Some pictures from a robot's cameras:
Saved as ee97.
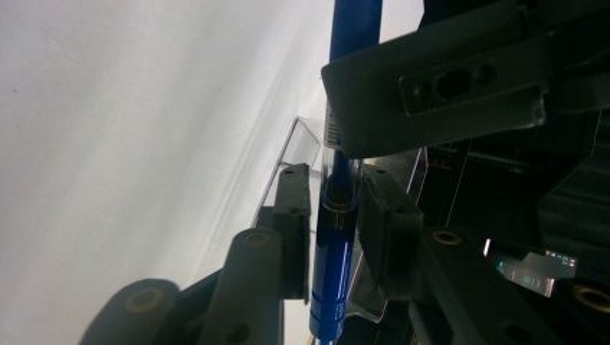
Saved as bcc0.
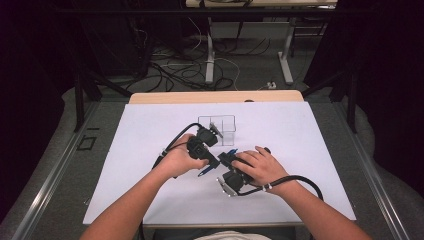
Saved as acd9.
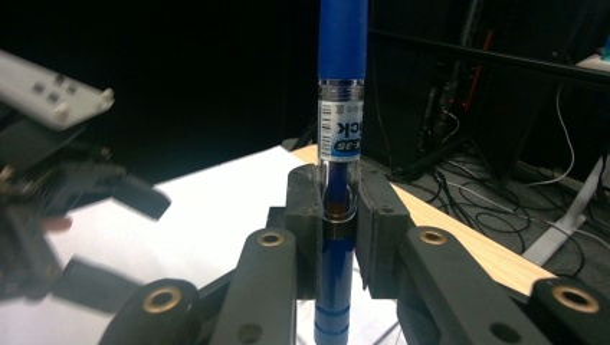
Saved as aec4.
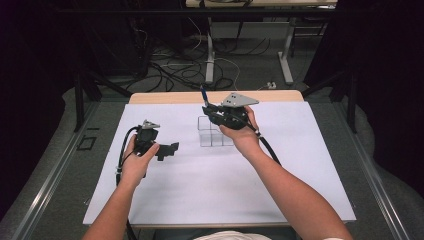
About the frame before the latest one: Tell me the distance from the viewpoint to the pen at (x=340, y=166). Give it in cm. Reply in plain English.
The pen at (x=340, y=166) sits 8.8 centimetres from the camera.
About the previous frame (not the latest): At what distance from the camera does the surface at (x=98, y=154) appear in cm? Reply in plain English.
Measured from the camera, the surface at (x=98, y=154) is 23.5 centimetres away.
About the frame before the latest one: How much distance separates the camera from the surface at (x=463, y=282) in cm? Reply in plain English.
The camera sees the surface at (x=463, y=282) at a depth of 5.6 centimetres.
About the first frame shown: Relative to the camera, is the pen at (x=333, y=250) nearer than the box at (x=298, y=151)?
Yep.
